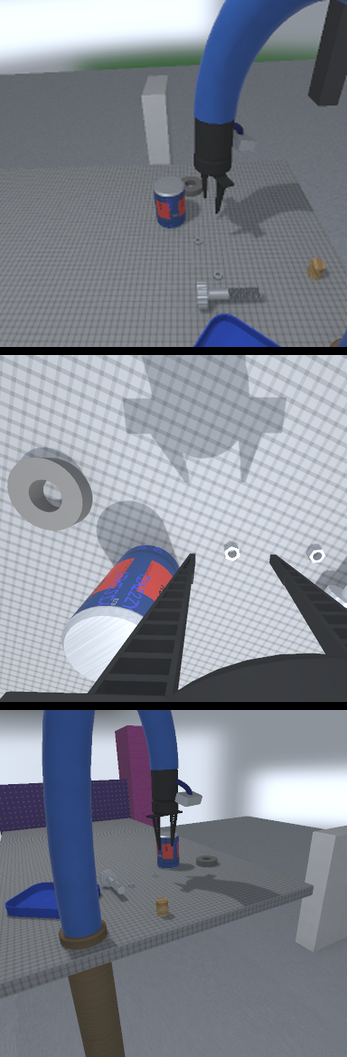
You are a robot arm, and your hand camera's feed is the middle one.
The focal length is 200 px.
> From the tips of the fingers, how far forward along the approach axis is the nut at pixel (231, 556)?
Approx. 8.8 cm.
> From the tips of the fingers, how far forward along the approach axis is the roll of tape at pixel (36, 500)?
Approx. 7.4 cm.
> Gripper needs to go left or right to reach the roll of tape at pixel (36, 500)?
Left.
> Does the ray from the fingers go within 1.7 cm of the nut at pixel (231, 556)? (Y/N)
N.
